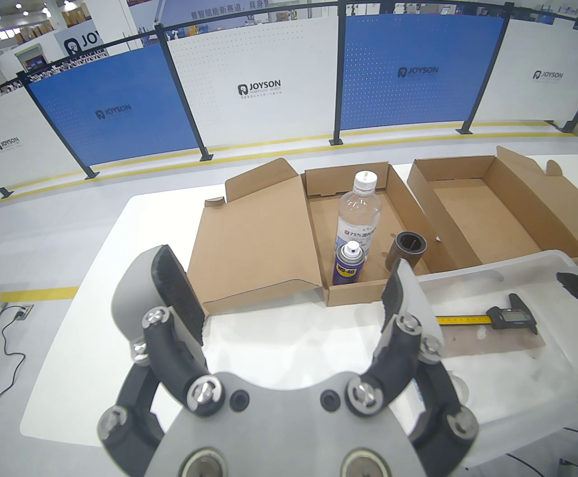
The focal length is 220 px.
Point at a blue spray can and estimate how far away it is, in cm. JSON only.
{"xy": [349, 265], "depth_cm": 32.3}
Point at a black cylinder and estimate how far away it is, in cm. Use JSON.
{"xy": [407, 251], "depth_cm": 34.8}
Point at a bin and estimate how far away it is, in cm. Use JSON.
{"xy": [497, 265], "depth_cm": 29.3}
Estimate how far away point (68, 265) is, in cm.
159.0
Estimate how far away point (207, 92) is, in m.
2.02
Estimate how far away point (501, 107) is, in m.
2.15
